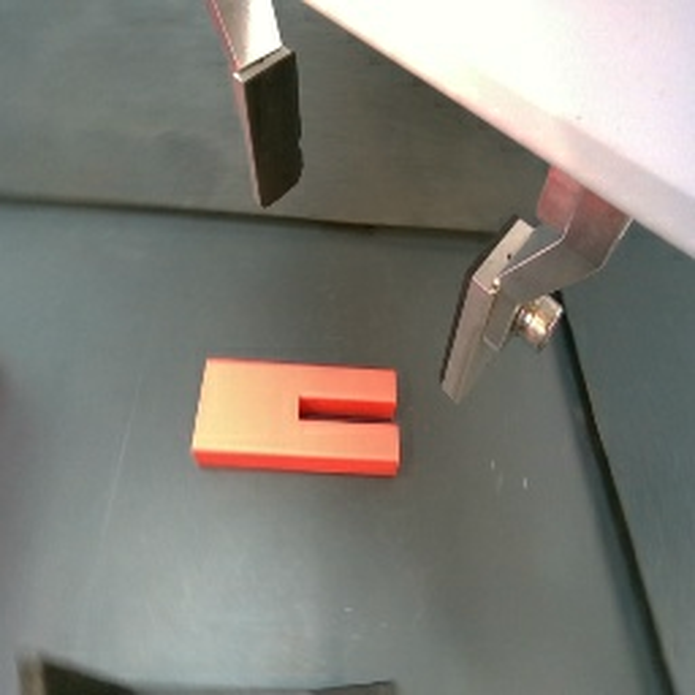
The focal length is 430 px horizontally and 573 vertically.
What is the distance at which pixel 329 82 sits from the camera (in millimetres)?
268

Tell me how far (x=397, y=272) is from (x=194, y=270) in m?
0.13

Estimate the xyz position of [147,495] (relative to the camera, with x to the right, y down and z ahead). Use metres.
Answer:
(-0.093, 0.054, 0.206)

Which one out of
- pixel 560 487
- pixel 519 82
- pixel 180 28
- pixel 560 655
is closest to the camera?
pixel 519 82

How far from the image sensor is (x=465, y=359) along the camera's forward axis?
11.6 cm

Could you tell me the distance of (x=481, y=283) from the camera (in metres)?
0.10

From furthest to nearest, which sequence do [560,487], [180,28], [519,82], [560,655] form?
[180,28] > [560,487] > [560,655] > [519,82]

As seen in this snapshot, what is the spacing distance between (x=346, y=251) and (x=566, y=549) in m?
0.18

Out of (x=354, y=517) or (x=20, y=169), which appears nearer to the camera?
(x=354, y=517)

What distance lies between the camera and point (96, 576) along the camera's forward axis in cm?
18.8

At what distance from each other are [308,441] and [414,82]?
0.18 metres

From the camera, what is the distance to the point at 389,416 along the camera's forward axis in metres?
0.23

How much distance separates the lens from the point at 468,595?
193 mm

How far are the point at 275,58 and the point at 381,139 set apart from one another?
0.15m

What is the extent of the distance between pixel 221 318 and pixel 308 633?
140 millimetres

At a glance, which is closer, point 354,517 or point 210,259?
point 354,517

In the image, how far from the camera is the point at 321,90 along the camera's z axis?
268mm

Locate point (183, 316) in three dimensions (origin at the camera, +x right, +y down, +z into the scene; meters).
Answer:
(-0.094, -0.014, 0.254)

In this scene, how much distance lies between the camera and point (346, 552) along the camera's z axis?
199 mm

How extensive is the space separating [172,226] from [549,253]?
256 mm

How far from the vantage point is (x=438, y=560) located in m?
0.20

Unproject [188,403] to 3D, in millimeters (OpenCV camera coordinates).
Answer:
(-82, 23, 229)

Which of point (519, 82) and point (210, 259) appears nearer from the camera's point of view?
point (519, 82)
